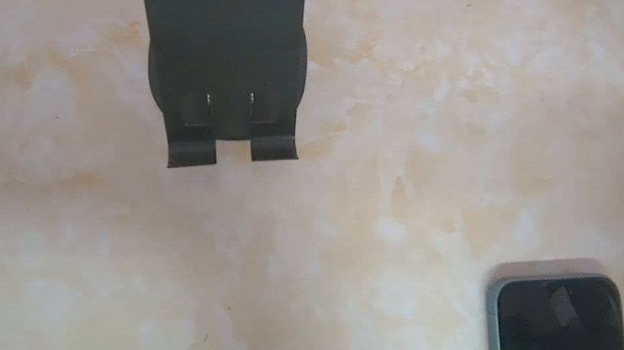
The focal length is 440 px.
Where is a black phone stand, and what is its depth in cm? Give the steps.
Position in the image: (226, 26)
Endpoints: (148, 62), (306, 51)
Span in the image = √((306 - 148)² + (62 - 51)²) = 158 px
Real span ≈ 6.0 cm
Depth = focal length × real span / span in the image = 440 × 6.0 / 158 = 16.7 cm
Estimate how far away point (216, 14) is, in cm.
15.9
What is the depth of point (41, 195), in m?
0.214
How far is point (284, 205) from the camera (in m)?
0.228
